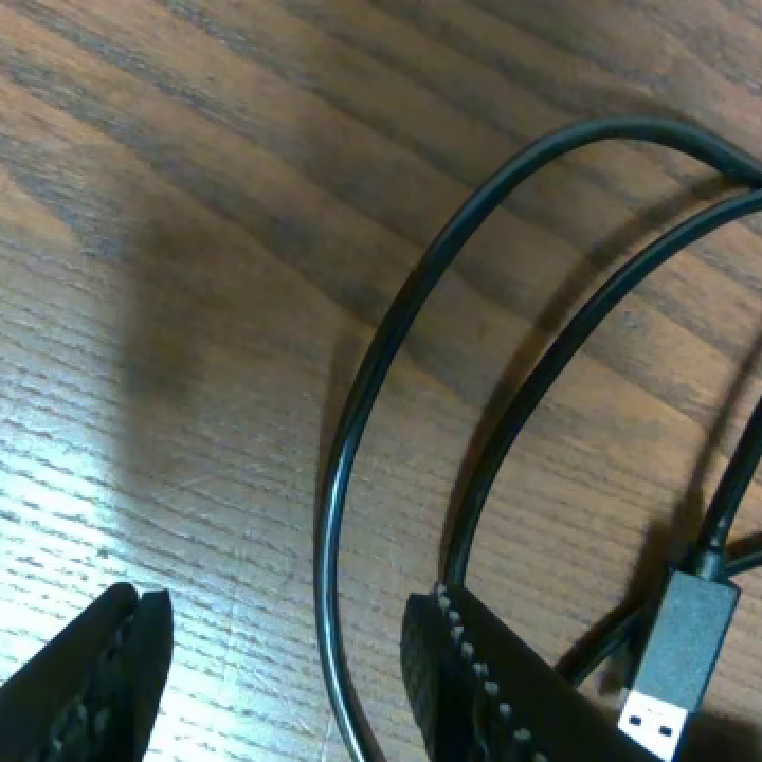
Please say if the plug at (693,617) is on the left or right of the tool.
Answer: right
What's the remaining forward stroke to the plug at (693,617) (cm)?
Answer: ~3.3 cm
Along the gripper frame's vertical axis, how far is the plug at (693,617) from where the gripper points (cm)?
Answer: 3.2 cm down
